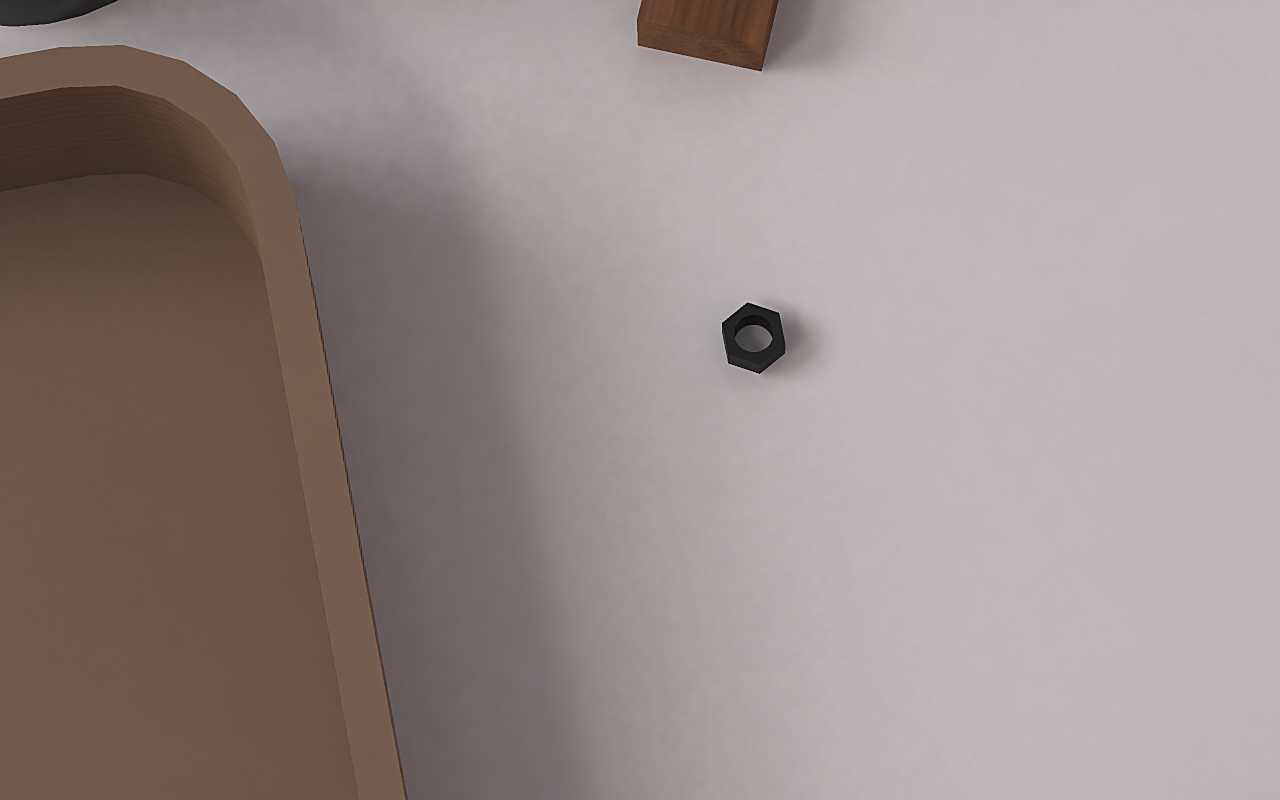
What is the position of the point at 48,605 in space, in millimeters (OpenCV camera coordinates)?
(-96, 33, 898)

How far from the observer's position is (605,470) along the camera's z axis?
2.977 feet

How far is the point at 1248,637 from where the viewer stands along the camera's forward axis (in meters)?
0.897

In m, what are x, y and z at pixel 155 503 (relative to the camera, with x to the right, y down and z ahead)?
(-0.079, 0.017, 0.903)

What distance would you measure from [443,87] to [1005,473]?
116 millimetres

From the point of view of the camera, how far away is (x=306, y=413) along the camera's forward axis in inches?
34.07

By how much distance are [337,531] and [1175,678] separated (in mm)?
141

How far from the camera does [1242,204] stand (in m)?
0.920

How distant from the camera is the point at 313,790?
0.888 m

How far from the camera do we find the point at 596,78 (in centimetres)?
92.9

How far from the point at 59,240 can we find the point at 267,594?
7.1 cm

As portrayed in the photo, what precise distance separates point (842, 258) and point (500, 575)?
0.258ft

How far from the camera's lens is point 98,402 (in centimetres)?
90.9

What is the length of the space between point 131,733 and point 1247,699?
18.1 cm

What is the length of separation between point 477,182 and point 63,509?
0.291ft

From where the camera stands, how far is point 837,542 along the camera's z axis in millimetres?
903

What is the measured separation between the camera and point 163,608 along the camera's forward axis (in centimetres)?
89.8

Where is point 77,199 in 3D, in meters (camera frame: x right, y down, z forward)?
(-0.094, -0.033, 0.920)
